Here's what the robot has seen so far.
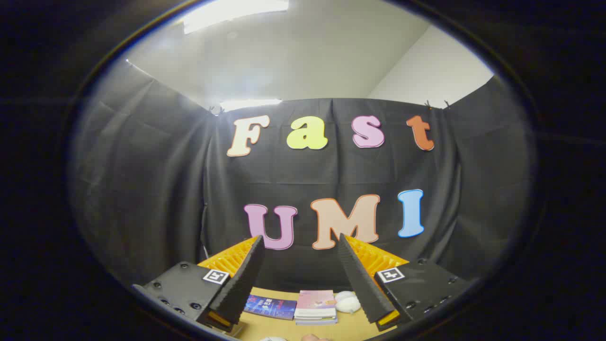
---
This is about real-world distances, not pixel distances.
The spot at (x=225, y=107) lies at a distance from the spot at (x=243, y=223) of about 120.6 cm.
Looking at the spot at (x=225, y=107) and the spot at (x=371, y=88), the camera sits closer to the spot at (x=225, y=107).
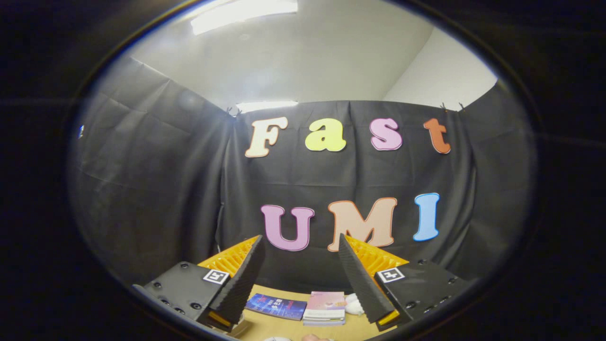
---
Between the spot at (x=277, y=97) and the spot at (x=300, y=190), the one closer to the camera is the spot at (x=300, y=190).
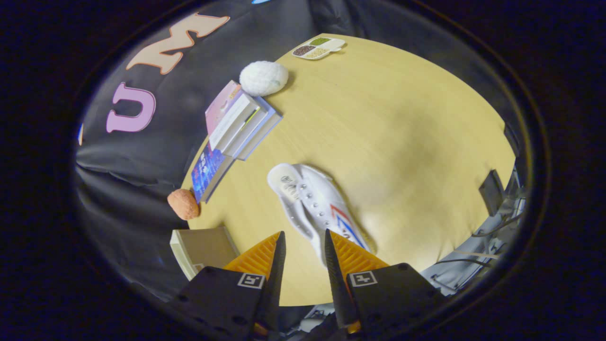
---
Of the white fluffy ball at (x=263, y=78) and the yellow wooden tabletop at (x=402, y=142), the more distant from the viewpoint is the white fluffy ball.
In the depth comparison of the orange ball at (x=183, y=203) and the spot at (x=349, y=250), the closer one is the spot at (x=349, y=250).
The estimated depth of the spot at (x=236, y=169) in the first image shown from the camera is 88.1 cm.
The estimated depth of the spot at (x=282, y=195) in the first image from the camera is 82.3 cm.
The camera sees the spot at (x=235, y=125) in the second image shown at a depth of 105.4 cm.
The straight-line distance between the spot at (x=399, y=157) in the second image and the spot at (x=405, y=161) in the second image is 4.9 cm.
